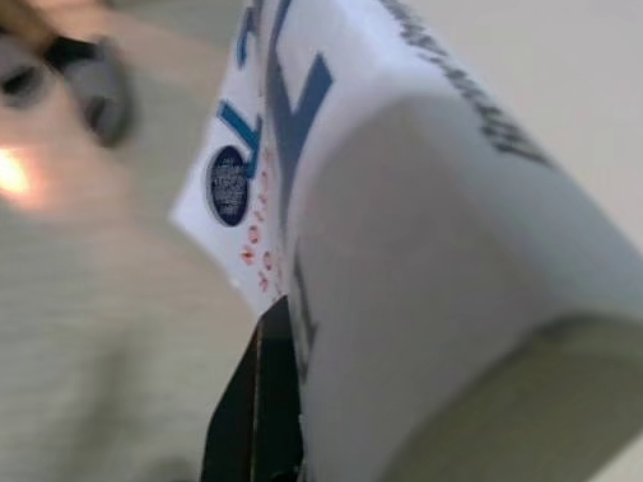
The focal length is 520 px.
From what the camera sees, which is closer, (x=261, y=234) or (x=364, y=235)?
(x=364, y=235)

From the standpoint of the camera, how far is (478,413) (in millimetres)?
43

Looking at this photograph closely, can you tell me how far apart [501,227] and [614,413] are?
0.018 metres

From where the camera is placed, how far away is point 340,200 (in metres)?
0.064

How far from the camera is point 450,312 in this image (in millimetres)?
45

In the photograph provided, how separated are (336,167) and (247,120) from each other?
0.323 feet

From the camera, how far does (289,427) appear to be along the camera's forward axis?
2.62 inches

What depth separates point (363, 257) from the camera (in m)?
0.058

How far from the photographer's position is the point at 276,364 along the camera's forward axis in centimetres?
7.4

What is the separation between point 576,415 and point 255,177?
126mm

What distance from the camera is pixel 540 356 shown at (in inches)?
1.56

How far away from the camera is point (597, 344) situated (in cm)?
4.0

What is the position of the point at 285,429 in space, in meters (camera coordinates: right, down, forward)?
(-0.005, 0.024, 0.067)

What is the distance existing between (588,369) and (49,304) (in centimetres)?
92.8

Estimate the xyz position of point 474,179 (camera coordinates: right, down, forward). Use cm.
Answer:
(1.4, -0.6, 5.0)

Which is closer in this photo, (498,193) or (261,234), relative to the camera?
(498,193)

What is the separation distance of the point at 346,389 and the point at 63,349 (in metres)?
0.868

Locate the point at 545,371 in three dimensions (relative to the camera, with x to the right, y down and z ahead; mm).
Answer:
(17, 10, 41)

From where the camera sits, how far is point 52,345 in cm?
80.2

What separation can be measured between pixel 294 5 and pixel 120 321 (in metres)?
0.814
